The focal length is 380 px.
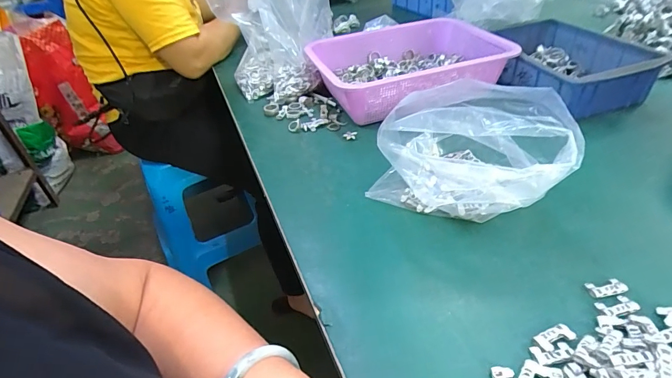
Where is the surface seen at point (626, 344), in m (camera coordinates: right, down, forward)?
(0.218, 0.116, 0.286)

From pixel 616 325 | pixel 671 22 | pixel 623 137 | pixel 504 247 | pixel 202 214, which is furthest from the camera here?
pixel 202 214

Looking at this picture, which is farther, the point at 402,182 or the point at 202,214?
the point at 202,214

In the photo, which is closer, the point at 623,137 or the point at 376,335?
the point at 376,335

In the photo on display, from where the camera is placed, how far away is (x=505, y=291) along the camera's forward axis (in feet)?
1.138

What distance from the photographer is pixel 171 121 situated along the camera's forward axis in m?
0.897

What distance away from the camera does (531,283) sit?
351 mm

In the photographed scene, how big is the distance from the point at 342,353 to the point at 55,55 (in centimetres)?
186.3

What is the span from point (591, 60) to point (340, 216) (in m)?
0.533

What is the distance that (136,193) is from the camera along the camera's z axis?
171.3 cm

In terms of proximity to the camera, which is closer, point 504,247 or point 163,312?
point 163,312

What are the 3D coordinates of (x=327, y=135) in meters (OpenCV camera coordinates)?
(-0.013, -0.080, 0.575)

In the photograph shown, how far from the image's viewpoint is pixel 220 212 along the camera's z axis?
134.9cm

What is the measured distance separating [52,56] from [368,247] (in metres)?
1.808

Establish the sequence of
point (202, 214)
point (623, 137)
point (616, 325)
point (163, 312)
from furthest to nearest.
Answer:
point (202, 214), point (623, 137), point (616, 325), point (163, 312)

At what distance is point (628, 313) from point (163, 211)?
1047 mm

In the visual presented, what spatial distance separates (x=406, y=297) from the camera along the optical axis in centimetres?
34.8

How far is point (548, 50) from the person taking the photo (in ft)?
2.205

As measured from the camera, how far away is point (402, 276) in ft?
1.204

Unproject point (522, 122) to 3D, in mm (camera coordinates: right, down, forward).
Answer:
(184, -65, 376)

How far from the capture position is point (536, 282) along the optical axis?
35.1cm

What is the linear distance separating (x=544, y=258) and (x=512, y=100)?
157 millimetres

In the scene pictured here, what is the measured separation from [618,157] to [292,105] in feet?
1.551
